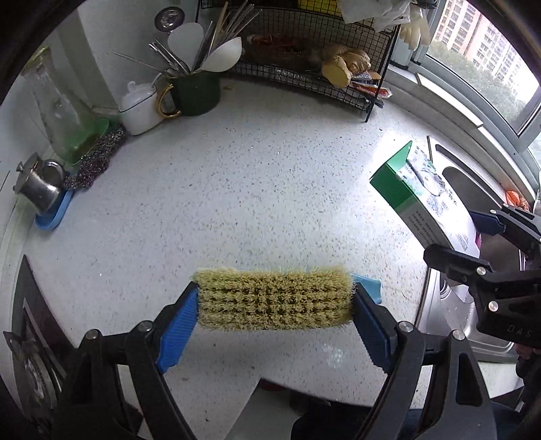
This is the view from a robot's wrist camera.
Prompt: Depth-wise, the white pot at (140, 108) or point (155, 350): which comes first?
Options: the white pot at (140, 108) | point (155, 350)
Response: point (155, 350)

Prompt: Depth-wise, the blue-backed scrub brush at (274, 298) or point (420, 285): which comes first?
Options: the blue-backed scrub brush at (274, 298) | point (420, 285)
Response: the blue-backed scrub brush at (274, 298)

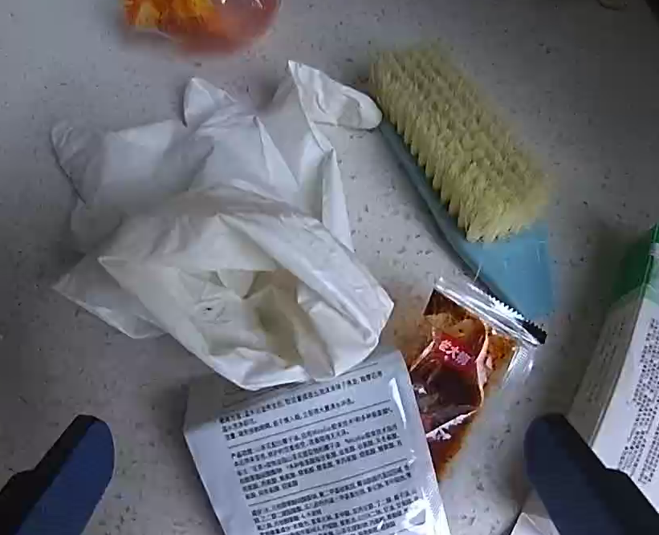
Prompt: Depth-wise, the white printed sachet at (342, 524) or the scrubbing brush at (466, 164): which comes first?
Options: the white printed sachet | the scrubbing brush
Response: the white printed sachet

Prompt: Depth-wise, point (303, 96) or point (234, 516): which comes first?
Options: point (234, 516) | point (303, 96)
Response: point (234, 516)

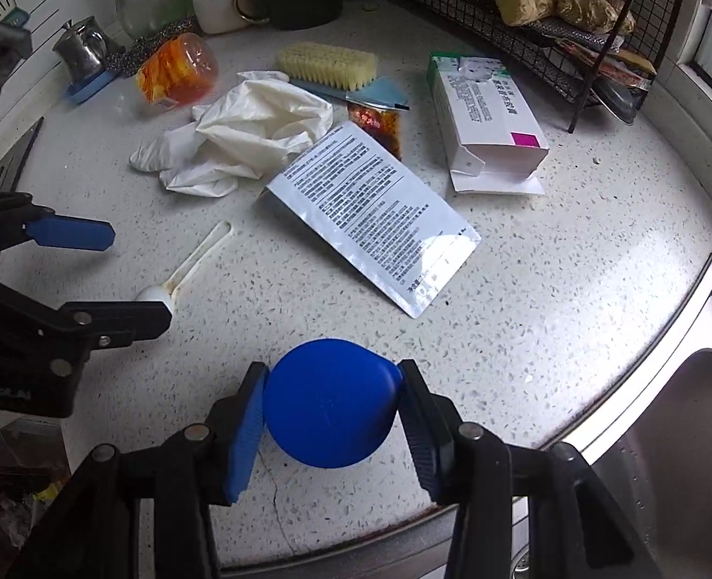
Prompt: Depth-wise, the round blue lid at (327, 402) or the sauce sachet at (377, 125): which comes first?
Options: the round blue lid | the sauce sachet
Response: the round blue lid

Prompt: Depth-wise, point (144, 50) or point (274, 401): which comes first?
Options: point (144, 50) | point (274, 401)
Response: point (274, 401)

